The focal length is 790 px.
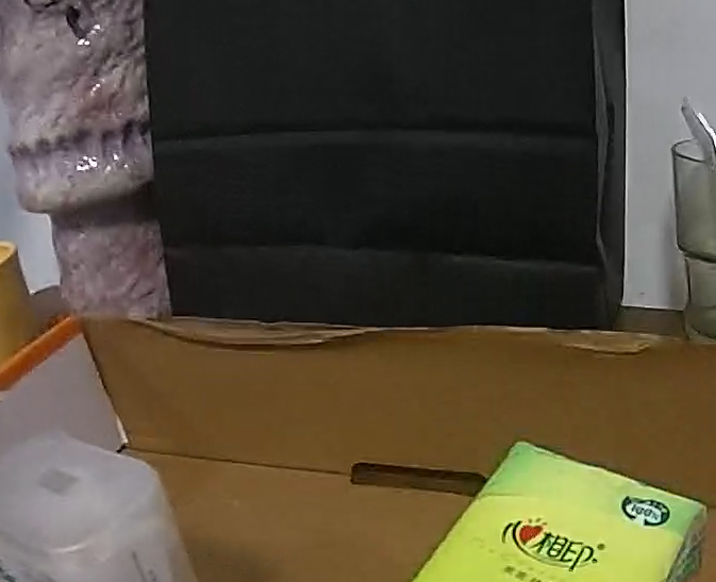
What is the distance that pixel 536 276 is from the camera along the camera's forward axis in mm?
377

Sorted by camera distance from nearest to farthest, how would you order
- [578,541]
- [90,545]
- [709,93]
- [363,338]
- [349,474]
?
[578,541] < [90,545] < [363,338] < [349,474] < [709,93]

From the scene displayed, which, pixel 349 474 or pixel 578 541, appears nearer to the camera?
pixel 578 541

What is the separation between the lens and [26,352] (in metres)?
0.328

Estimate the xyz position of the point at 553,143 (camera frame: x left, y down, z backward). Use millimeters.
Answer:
(-86, -69, -349)

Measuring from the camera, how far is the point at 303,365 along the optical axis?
32.3 centimetres

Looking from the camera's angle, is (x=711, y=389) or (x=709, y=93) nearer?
(x=711, y=389)

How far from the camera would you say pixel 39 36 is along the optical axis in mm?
446

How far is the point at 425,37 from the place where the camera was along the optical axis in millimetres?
363

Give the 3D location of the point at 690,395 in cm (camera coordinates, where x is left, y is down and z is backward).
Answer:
(-12.0, 3.6, -26.6)

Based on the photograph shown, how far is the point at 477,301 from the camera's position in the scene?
1.299 feet

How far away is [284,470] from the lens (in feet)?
1.138

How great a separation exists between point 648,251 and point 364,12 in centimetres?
22.4

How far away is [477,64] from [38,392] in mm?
244

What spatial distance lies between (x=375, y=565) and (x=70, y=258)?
13.34 inches

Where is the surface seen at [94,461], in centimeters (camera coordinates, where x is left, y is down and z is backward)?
(7.7, 4.5, -21.4)

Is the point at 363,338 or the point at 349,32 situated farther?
the point at 349,32

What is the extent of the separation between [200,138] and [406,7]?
141 millimetres

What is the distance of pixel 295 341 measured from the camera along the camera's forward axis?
0.318 m

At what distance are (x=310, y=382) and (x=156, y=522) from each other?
5.44 inches

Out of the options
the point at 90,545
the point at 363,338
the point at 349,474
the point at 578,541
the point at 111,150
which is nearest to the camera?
the point at 578,541

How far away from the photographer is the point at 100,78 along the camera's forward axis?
0.463 meters

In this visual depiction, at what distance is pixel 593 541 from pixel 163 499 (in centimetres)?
11.3
